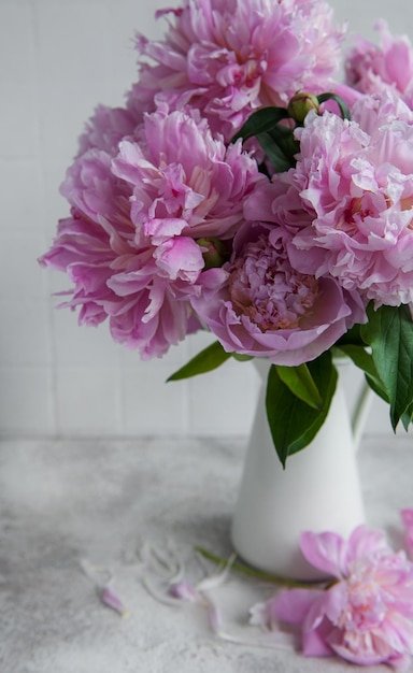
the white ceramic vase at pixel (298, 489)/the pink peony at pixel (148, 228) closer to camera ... The pink peony.
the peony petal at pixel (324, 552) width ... 3.0 cm.
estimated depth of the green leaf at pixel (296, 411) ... 93.5 cm.
